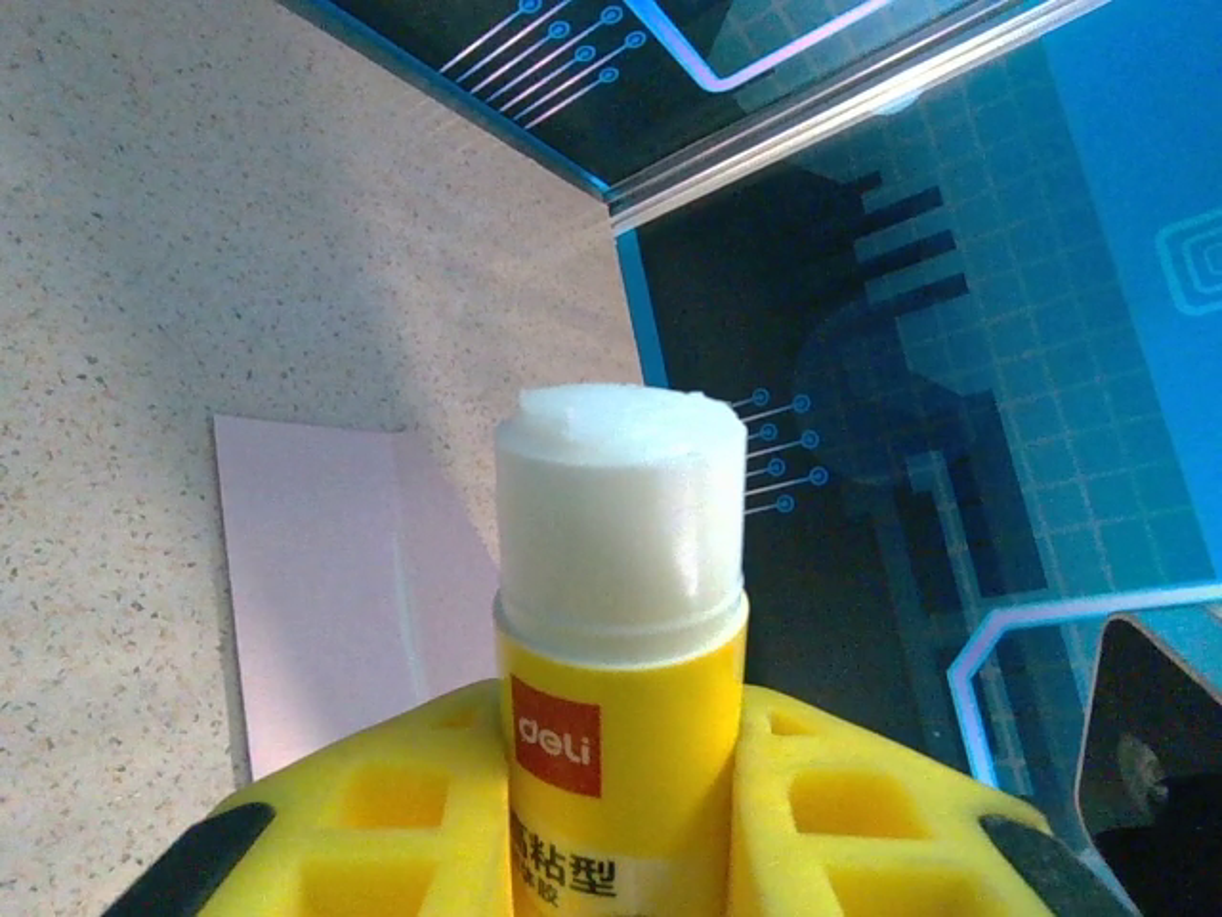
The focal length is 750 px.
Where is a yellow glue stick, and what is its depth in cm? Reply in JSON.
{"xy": [621, 602], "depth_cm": 6.3}
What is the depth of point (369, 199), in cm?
47.8
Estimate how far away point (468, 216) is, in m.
0.57
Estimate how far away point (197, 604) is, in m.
0.32
